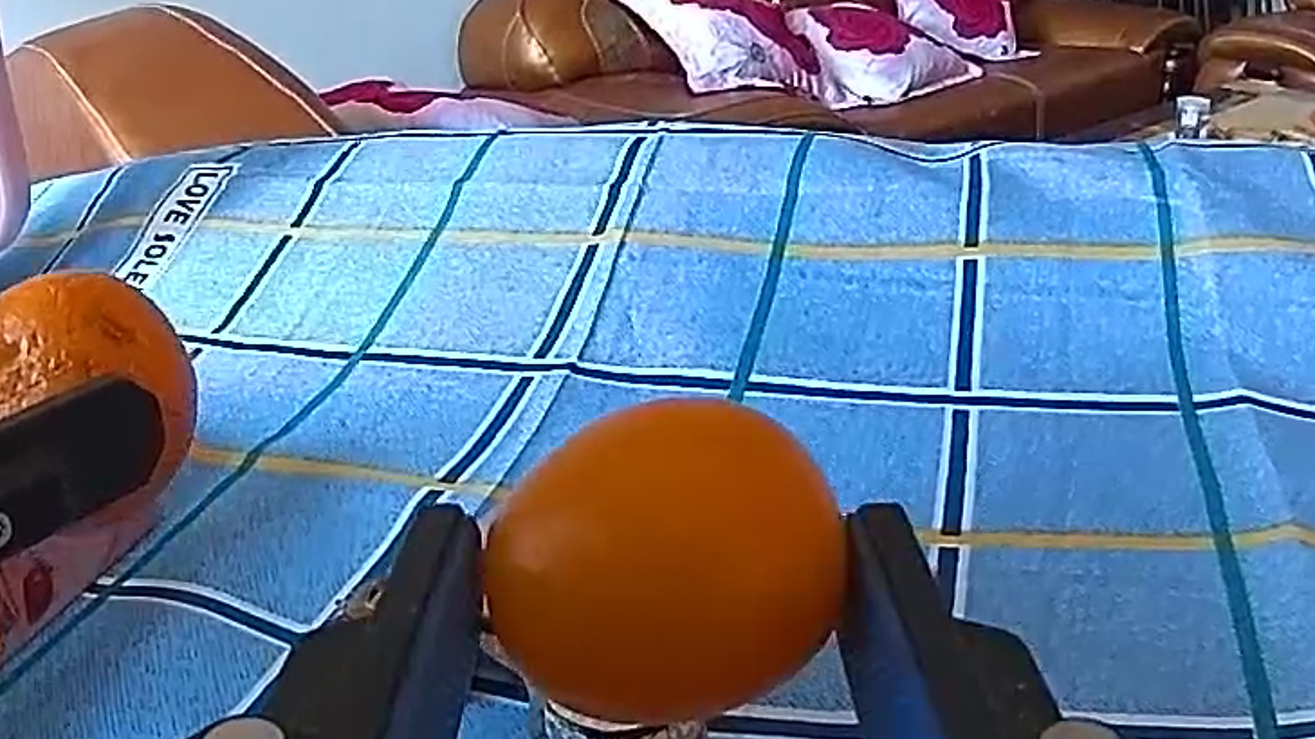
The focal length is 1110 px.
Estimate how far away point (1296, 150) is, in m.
0.423
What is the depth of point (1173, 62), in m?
3.139
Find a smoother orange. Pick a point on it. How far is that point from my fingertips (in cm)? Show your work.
Where the fingertips would meet: pixel (659, 551), depth: about 12.9 cm
Smoother orange: pixel (666, 561), depth: about 10.6 cm
Forward = object depth - fingertip depth = 10.6 - 12.9 = -2.3 cm
Right of the fingertips: about 0.0 cm
Down from the fingertips: about -0.6 cm
Distance = sqrt(forward^2 + right^2 + down^2) = sqrt((-2.3)^2 + 0.0^2 + (-0.6)^2) = 2.4 cm
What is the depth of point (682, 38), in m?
2.446
